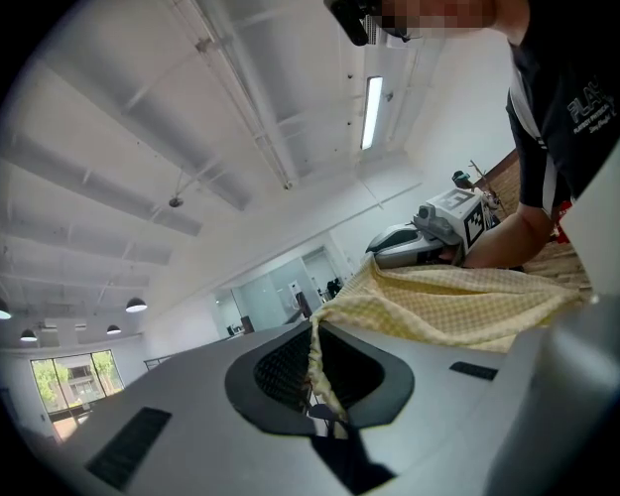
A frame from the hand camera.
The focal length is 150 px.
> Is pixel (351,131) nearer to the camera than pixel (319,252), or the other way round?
pixel (351,131)
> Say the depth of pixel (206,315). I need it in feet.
about 10.7 feet
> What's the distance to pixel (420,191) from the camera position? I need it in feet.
about 9.1 feet
